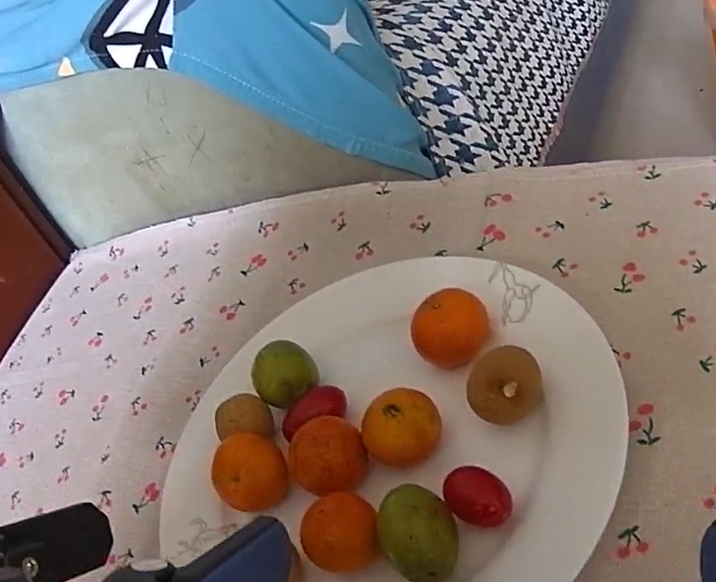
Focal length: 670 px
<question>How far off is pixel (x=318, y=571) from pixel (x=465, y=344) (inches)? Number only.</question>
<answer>4.3</answer>
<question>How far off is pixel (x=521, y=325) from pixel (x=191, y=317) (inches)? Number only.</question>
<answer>8.4</answer>
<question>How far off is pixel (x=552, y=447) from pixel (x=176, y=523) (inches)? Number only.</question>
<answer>6.6</answer>
